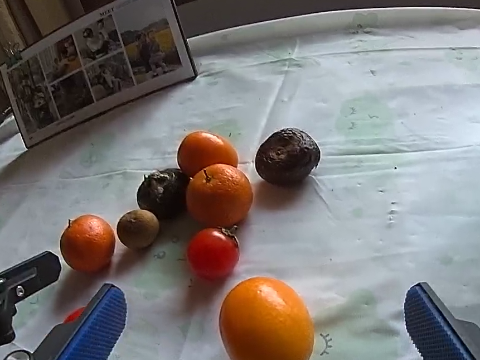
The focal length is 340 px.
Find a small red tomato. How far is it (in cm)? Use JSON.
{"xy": [211, 254], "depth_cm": 17.0}
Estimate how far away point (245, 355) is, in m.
0.116
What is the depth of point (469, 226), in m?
0.157
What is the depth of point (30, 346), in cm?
16.8
